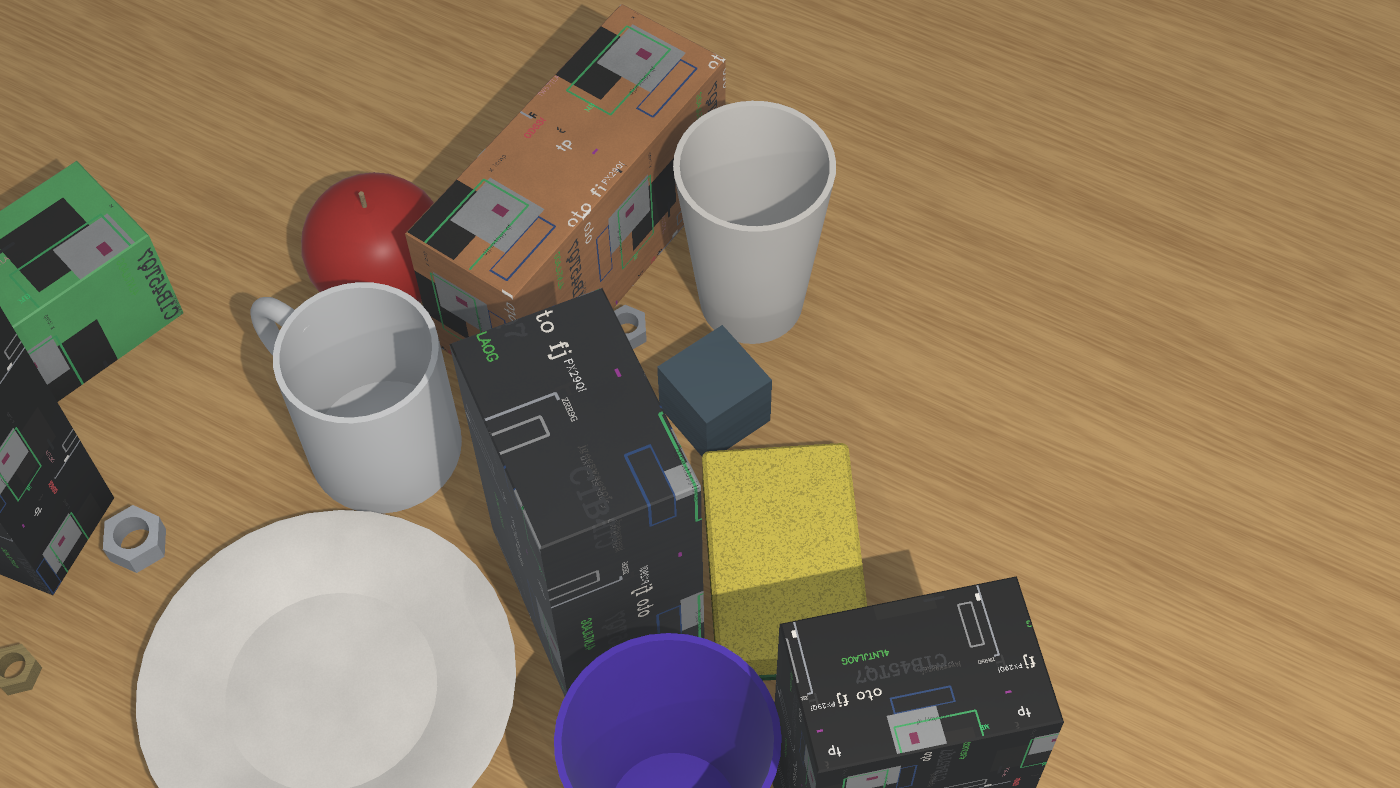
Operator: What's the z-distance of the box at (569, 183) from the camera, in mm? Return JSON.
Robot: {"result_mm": 907}
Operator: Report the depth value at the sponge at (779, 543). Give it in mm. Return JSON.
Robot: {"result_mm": 889}
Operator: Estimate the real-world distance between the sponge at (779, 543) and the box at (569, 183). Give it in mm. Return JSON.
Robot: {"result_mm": 195}
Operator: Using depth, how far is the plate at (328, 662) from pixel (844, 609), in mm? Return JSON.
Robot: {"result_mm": 238}
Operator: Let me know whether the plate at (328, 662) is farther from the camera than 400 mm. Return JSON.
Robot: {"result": true}
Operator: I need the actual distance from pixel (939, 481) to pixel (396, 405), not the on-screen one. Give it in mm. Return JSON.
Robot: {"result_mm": 266}
